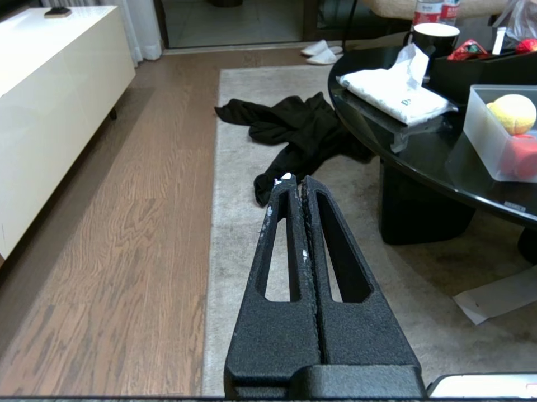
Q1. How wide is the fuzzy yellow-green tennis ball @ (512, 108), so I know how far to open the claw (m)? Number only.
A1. 0.052

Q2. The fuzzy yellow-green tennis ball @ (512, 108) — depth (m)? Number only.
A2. 0.516

